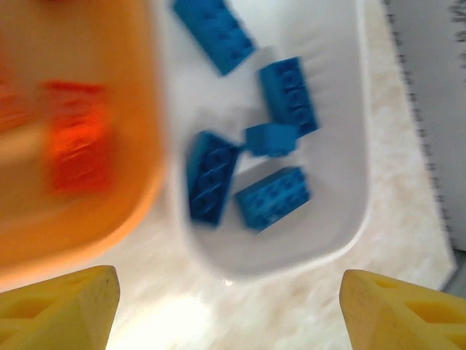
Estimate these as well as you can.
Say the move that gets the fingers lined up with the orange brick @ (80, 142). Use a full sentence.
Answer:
The in-plane displacement between the gripper axis and the orange brick @ (80, 142) amounts to 8.8 cm to the left and 1.7 cm up.
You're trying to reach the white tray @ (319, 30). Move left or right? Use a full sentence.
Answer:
To reach the white tray, the hand has to go right.
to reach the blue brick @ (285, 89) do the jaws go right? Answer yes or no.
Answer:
Yes
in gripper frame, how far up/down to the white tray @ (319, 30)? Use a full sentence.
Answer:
The gripper's vertical error to the white tray @ (319, 30), expressed in its own frame, is 7.8 cm up.
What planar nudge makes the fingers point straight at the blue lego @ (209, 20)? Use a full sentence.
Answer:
Lining the jaws up with the blue lego @ (209, 20) requires a translation of 1.5 cm to the left and 8.4 cm up.
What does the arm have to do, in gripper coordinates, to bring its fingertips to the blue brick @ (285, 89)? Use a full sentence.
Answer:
The hand-frame displacement from the fingertips to the blue brick @ (285, 89) is 4.6 cm to the right, 3.3 cm up and 17.9 cm forward.
